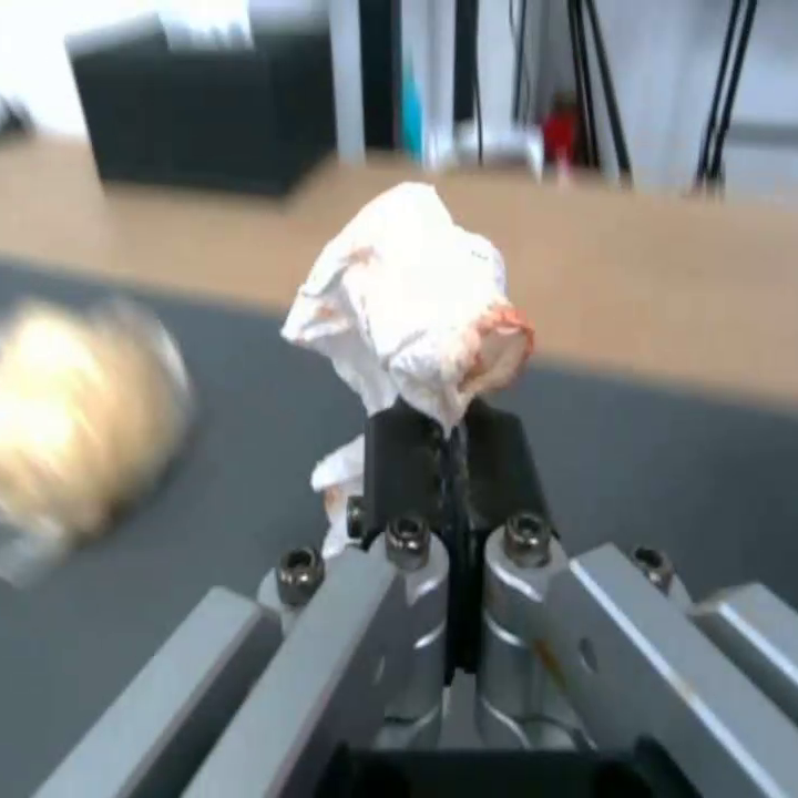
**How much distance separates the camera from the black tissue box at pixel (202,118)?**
Approximately 0.454 m.

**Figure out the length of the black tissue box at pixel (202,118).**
Approximately 0.227 m.

